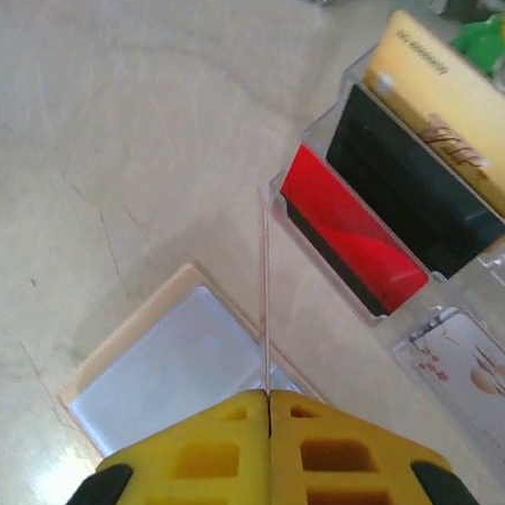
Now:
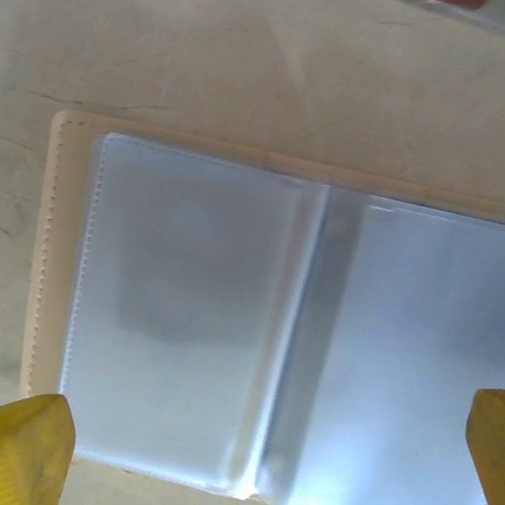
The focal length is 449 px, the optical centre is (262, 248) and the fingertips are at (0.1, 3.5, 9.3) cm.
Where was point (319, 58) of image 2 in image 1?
[306, 311]
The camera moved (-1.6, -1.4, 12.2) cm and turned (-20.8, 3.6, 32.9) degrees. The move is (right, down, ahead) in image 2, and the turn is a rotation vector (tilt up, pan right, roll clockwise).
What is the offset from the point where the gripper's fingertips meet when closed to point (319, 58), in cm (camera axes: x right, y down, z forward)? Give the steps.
Same point in image 1: (306, 311)
Lens distortion: small
With the camera's turn undone = (306, 311) rotated by (20.8, -3.6, -32.9) degrees = (261, 128)
Parallax in y = 128 − 58 = 70 px
Pixels from centre = 128 − 248 = -120 px
Depth = (focal length × move down − pixels from centre × move ahead) / parallax = (449 × (-1.4) − (-120) × 12.2) / 70 = (-628.6 − (-1464)) / 70 = 835.4 / 70 = 11.9 cm
Right of the camera = (x − centre x) × depth / focal length = (319 − 262) × 11.9 / 449 = 1.5 cm
Down from the camera = (y − centre y) × depth / focal length = (58 − 248) × 11.9 / 449 = -5.0 cm
From the fingertips = (right, down, depth) − fingertips = (1.5, -5.0, 11.9) − (0.1, 3.5, 9.3) = (1.4, -8.5, 2.6) cm
Would the fingertips close on that exact spot? no
